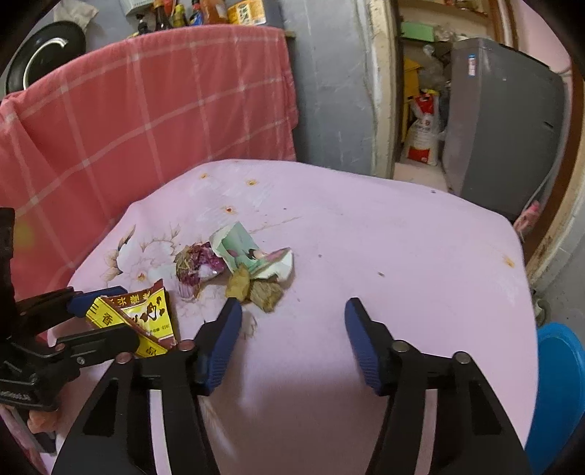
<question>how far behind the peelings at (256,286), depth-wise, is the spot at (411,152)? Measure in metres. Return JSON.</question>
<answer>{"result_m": 1.098}</answer>
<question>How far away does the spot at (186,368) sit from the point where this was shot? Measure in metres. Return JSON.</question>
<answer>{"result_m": 0.064}</answer>
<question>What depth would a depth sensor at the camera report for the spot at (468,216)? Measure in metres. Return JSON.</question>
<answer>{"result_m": 0.163}</answer>
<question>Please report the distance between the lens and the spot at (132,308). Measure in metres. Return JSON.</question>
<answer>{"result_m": 0.118}</answer>
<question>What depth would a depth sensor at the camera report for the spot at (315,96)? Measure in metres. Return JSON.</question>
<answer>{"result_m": 0.523}</answer>
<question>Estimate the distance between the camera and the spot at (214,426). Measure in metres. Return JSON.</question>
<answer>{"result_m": 0.076}</answer>
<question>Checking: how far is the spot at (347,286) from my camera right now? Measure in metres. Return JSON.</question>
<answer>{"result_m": 0.134}</answer>
